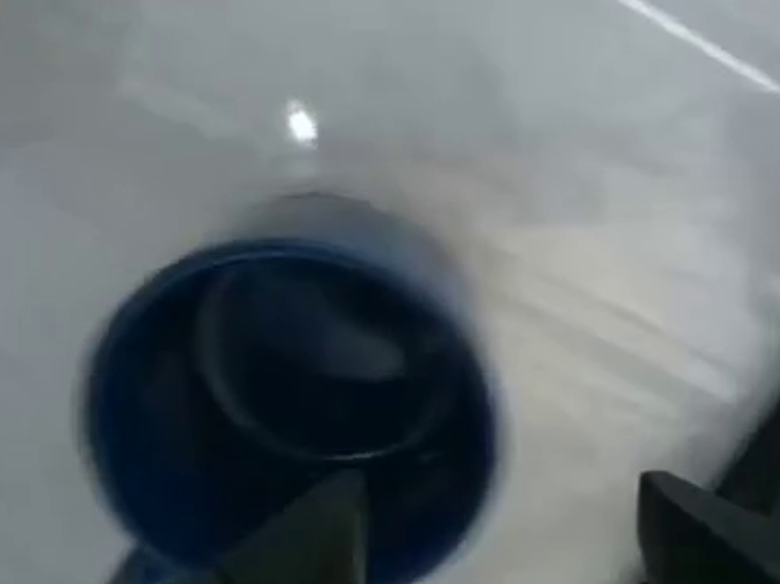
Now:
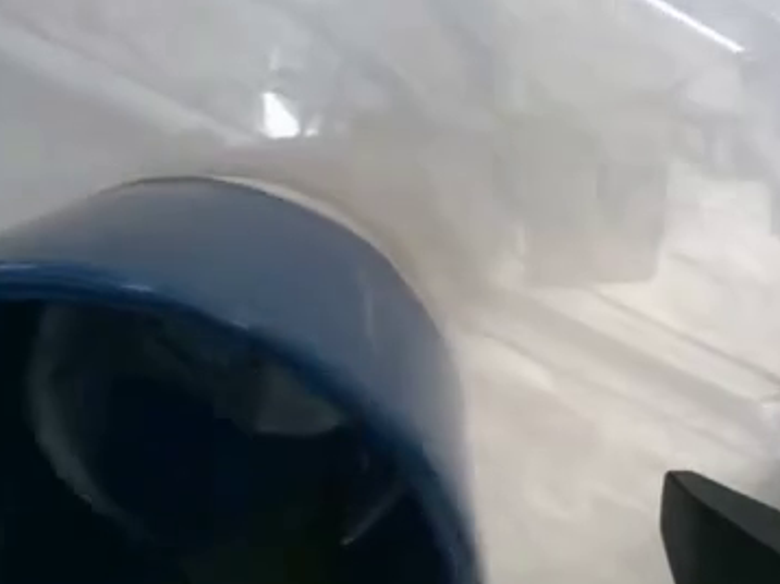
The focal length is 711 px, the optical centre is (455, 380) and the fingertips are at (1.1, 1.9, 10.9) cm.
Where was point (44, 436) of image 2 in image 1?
[210, 377]
